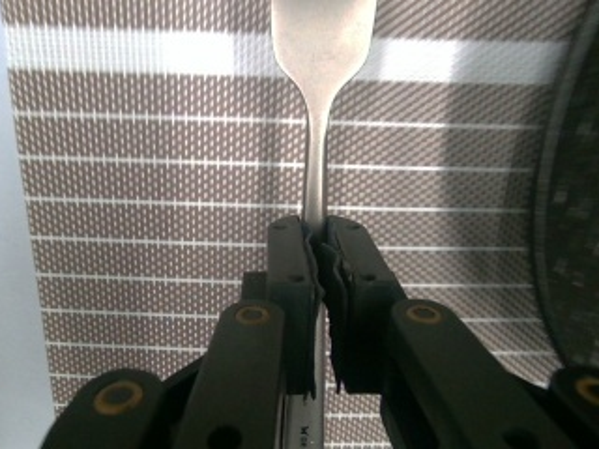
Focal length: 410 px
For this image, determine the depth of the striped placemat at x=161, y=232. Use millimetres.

126 millimetres

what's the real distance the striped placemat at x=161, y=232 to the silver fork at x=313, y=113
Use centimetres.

6.4 centimetres

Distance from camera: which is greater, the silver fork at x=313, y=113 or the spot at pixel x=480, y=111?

The spot at pixel x=480, y=111

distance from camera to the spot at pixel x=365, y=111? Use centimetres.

12.0 centimetres

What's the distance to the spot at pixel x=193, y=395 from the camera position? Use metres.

0.053 metres

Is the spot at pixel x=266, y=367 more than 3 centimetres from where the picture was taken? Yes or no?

Yes

